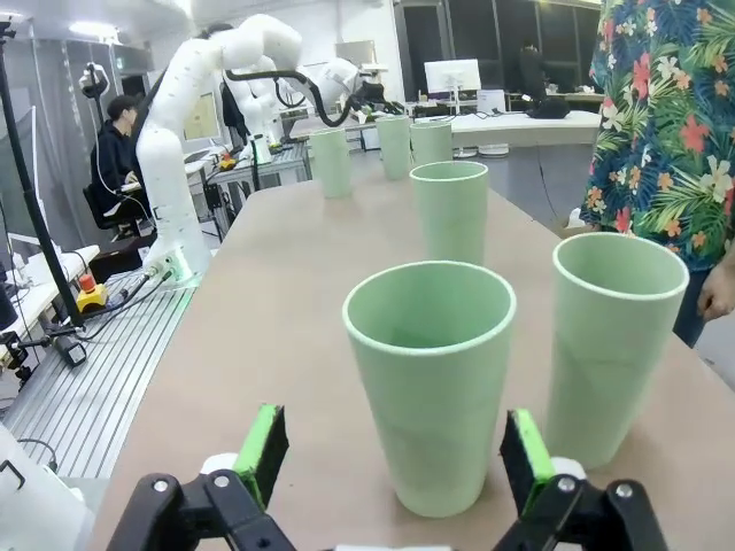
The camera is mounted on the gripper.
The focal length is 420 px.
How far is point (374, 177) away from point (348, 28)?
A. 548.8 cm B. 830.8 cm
A
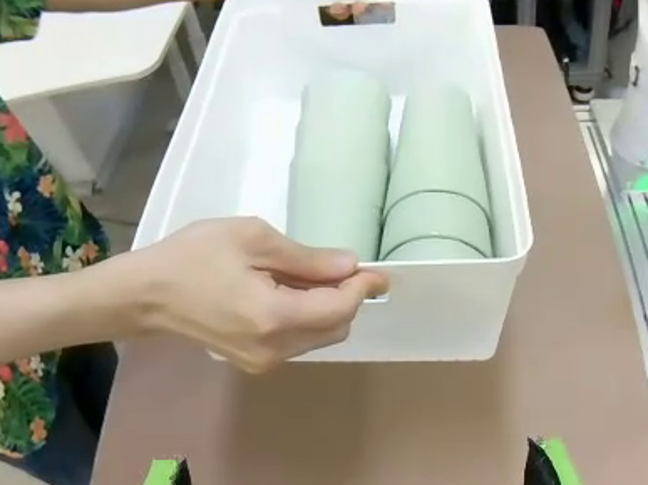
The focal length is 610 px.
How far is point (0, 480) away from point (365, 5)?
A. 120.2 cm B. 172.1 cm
B
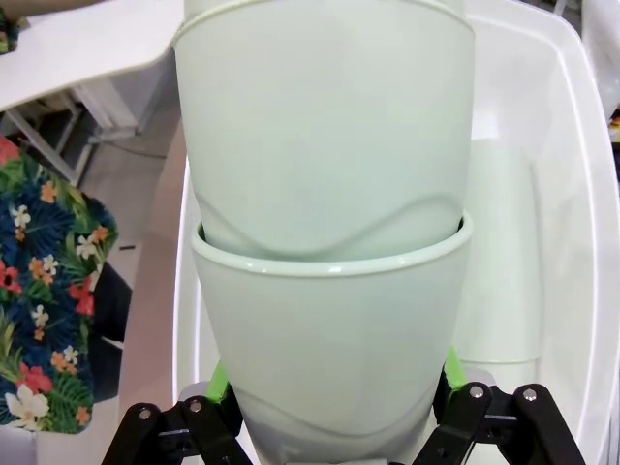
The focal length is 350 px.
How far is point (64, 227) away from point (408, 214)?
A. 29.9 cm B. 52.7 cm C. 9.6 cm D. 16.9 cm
B
